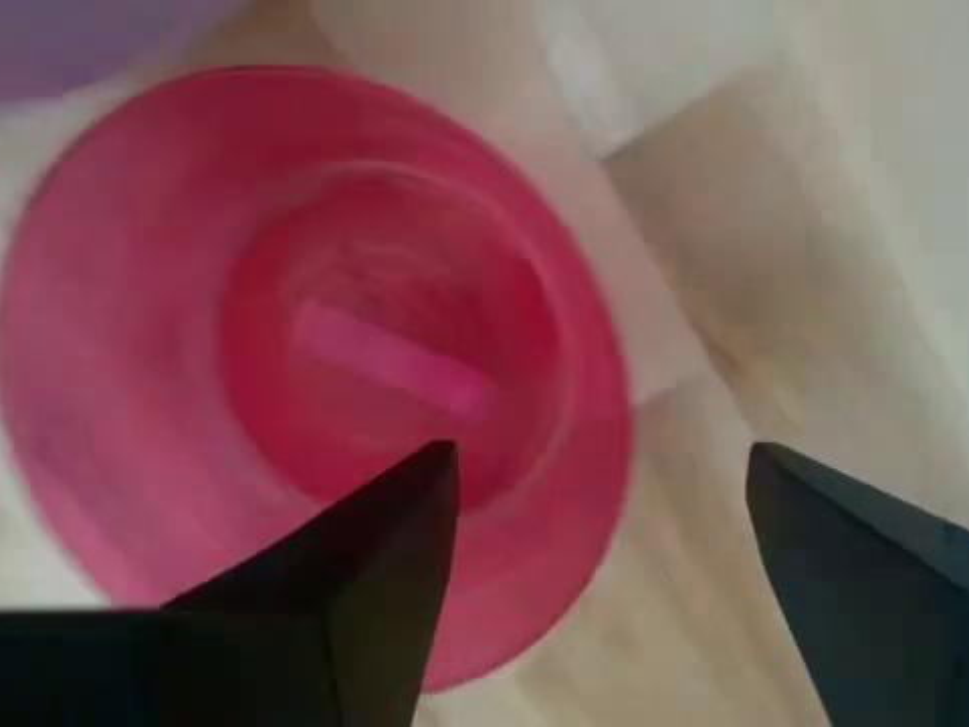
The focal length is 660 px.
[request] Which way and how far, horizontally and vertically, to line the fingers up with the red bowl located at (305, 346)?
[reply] 73 millimetres to the left / 1 millimetre up
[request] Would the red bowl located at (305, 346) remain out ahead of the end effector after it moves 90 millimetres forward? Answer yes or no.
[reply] no
